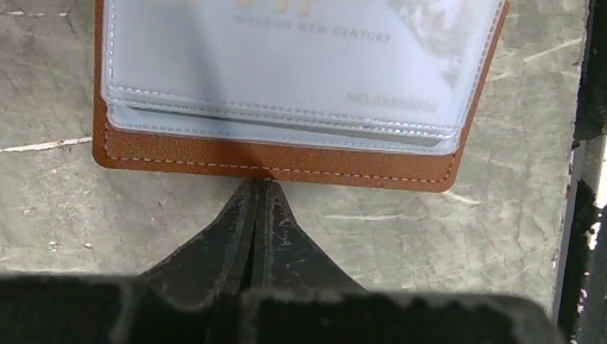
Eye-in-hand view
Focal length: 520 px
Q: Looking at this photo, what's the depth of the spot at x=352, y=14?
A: 12.2cm
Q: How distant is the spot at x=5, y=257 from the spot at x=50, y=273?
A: 1.4cm
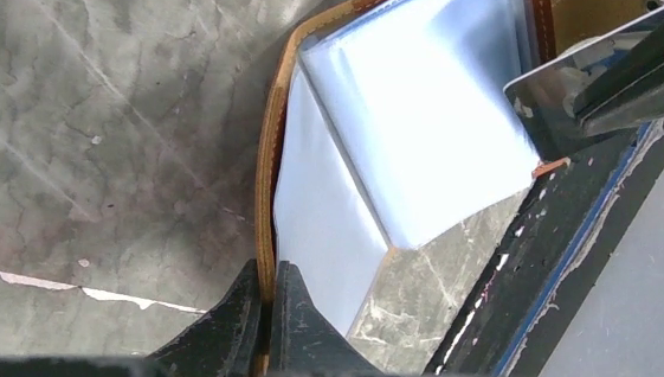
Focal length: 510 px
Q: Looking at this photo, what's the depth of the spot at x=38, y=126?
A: 12.2cm
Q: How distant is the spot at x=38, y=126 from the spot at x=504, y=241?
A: 22.6cm
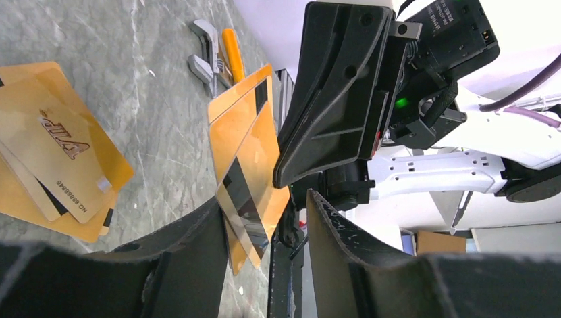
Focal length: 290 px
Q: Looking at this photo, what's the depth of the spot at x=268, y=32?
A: 58.0cm
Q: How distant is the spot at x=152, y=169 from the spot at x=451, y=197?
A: 75.3cm
